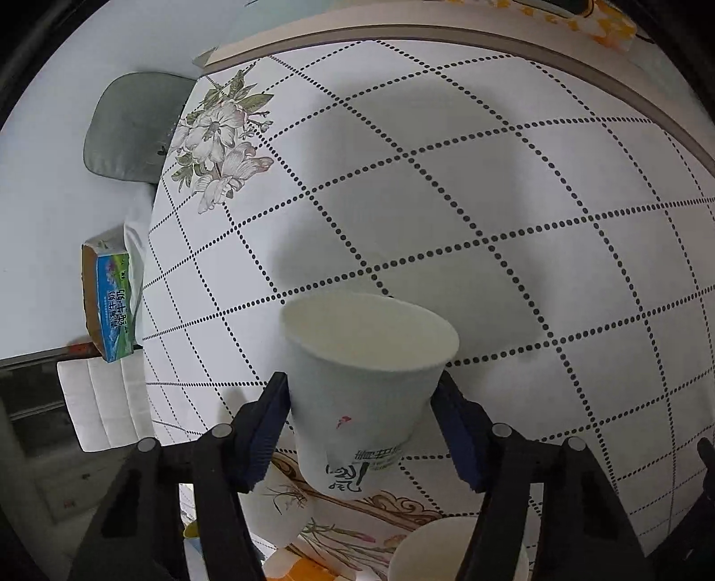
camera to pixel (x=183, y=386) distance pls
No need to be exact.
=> The camera sees pixel (x=183, y=386) at a depth of 0.24 m.
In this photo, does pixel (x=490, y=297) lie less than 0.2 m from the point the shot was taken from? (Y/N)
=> Y
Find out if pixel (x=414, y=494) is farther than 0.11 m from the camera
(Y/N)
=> Y
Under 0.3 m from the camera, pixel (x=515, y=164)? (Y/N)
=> Y
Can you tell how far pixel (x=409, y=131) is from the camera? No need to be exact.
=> In this image, the depth of pixel (x=409, y=131) is roughly 0.14 m.
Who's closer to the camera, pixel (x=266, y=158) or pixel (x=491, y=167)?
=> In the comparison between pixel (x=266, y=158) and pixel (x=491, y=167), the closer to the camera is pixel (x=491, y=167).
